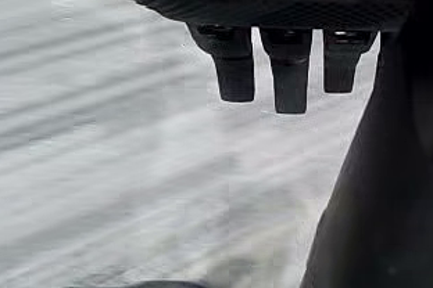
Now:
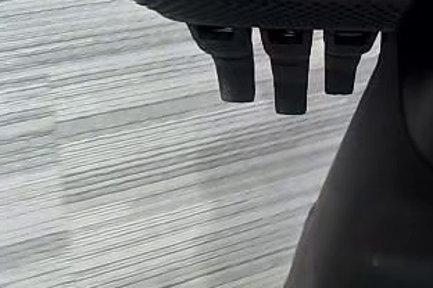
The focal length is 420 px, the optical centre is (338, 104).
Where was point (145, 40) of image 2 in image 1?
hidden
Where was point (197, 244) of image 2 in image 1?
hidden
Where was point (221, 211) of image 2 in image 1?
hidden
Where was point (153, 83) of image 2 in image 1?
hidden
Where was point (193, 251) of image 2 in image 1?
hidden
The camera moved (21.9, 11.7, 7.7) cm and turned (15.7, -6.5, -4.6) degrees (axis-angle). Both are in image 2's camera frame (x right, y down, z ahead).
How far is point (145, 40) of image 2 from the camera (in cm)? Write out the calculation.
Same point in image 1: hidden, so can't triangulate
Depth by eye ≈ 52.9 cm
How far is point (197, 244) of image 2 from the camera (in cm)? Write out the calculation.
Same point in image 1: hidden, so can't triangulate
Depth by eye ≈ 48.6 cm
